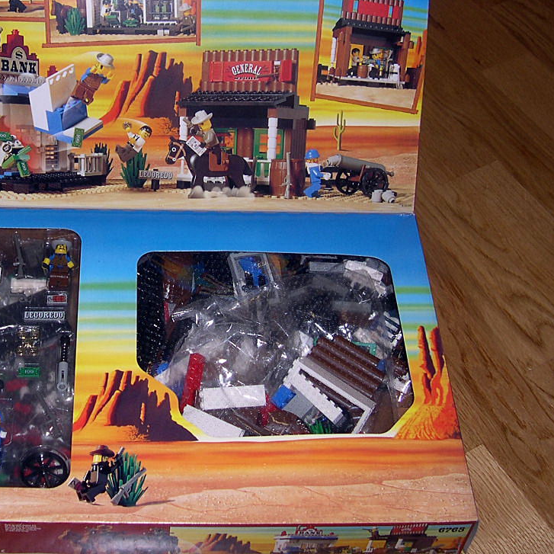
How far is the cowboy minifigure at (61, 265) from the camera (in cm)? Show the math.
Edges: (54, 244), (66, 289)
Actual span: about 4.0 cm
Span in the image = sqrt((66 - 54)^2 + (289 - 244)^2) = 47 px
Focal length: about 1070 px
Depth = focal length * actual span / span in the image = 1070 * 4.0 / 47 = 91.1 cm
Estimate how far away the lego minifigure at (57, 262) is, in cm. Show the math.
Edges: (54, 244), (66, 289)
Actual span: about 3.9 cm
Span in the image = sqrt((66 - 54)^2 + (289 - 244)^2) = 47 px
Depth = focal length * actual span / span in the image = 1070 * 3.9 / 47 = 88.8 cm
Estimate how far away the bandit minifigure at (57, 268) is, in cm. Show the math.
Edges: (54, 244), (66, 289)
Actual span: about 3.9 cm
Span in the image = sqrt((66 - 54)^2 + (289 - 244)^2) = 47 px
Depth = focal length * actual span / span in the image = 1070 * 3.9 / 47 = 88.8 cm
